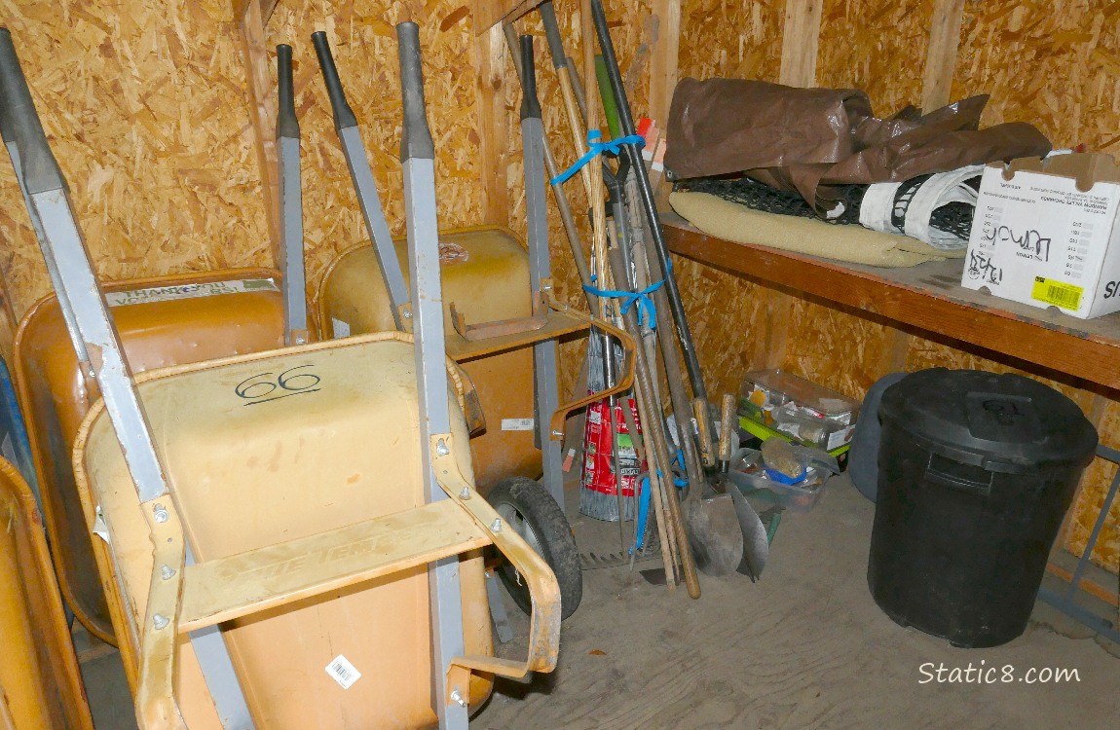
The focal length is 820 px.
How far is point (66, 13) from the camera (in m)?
1.800
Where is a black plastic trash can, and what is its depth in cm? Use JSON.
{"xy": [970, 499], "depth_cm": 191.3}
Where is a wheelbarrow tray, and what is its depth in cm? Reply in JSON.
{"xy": [146, 343], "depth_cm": 180.0}
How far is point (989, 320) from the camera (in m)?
1.748
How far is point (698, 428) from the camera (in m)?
2.449
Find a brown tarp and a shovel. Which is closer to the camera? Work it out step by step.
Brown tarp: at (827, 135), depth ≈ 205.0 cm
Shovel: at (704, 506), depth ≈ 234.9 cm
Compare the depths: 205.0 < 234.9
Answer: brown tarp
